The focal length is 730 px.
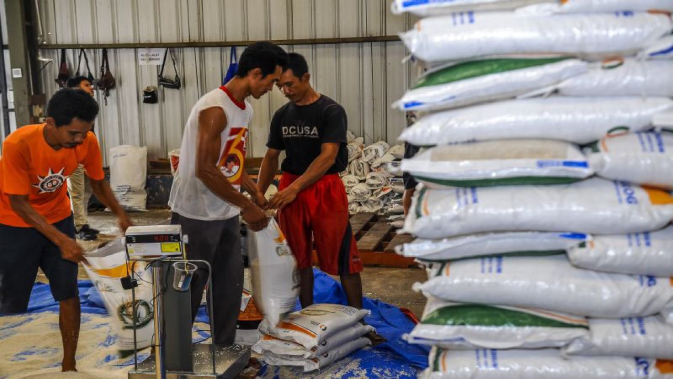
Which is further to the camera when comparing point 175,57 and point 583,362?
point 175,57

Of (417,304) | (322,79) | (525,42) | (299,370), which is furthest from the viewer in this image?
(322,79)

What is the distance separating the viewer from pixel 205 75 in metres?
10.4

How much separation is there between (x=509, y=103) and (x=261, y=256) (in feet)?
7.31

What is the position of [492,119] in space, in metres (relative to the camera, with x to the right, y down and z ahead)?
(0.52, -0.24, 2.43)

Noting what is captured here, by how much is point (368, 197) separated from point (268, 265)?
15.3ft

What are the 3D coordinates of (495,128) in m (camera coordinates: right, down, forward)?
(0.53, -0.20, 2.44)

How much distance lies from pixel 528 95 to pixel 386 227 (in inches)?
212

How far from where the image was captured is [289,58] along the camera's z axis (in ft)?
14.8

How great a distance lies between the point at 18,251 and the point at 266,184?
1732mm

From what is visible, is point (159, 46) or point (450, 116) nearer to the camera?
point (450, 116)

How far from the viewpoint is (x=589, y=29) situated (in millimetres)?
2320

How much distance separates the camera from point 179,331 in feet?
11.5

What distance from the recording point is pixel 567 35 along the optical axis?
2.33m

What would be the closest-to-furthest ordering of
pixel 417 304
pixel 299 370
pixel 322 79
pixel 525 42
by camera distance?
pixel 525 42
pixel 299 370
pixel 417 304
pixel 322 79

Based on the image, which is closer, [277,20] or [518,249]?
[518,249]

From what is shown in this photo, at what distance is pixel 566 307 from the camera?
7.89ft

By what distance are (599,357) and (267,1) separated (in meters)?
8.55

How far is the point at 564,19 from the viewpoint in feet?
7.71

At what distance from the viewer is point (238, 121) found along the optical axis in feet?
13.1

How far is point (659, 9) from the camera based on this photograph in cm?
236

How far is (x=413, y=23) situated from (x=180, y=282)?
7053mm

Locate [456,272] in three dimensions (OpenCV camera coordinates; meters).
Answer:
(0.41, 0.29, 2.50)
